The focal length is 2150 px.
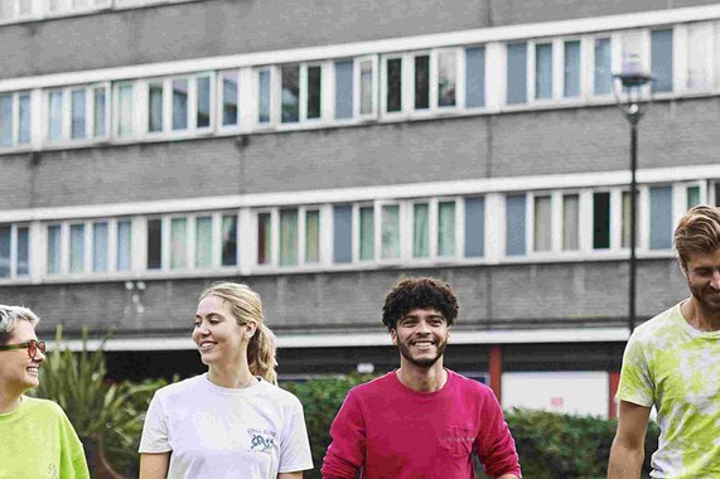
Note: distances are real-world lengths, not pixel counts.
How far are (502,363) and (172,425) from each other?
131ft

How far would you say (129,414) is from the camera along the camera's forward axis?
101 ft

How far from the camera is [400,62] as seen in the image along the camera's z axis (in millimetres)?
48897

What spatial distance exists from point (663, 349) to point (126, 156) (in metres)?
45.1

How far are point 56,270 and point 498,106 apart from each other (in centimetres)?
1280

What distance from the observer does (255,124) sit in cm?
5067

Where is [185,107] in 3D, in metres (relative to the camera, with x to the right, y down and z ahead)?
(-4.18, -3.16, 51.70)

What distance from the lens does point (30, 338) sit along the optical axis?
26.0ft

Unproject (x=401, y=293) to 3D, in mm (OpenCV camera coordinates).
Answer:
(163, 210, 8448)

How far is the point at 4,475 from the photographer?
7.75 m

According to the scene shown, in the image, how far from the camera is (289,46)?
50.4 metres

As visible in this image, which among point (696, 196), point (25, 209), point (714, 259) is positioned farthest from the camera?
point (25, 209)

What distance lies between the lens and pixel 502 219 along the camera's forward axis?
156 feet

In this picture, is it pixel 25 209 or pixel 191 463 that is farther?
pixel 25 209

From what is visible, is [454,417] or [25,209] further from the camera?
[25,209]

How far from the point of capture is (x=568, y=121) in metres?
46.6

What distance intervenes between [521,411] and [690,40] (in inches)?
537

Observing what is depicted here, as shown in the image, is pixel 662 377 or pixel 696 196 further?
pixel 696 196

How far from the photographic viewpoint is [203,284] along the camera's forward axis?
51939 millimetres

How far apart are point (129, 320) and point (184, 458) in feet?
145

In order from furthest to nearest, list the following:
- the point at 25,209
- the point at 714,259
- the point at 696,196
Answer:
the point at 25,209, the point at 696,196, the point at 714,259

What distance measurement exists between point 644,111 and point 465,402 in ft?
125

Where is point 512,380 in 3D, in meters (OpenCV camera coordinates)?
(3.38, 3.12, 47.93)
